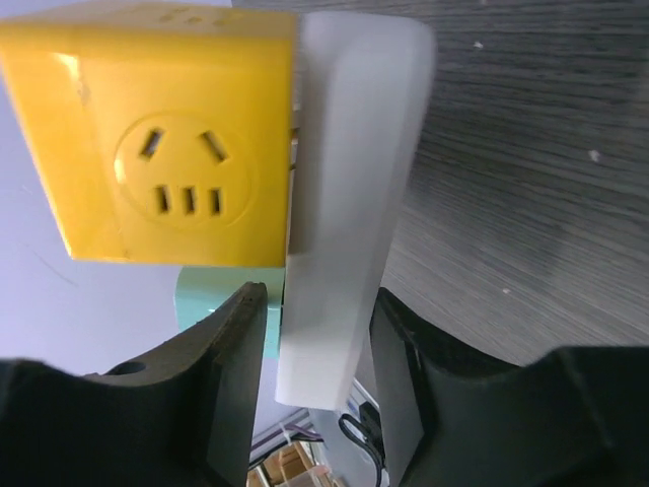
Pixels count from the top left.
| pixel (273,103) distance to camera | 7.9 centimeters |
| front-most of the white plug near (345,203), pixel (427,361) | pixel (427,361) |
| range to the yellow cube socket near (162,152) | 8.5 centimeters |
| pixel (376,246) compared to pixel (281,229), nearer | pixel (281,229) |
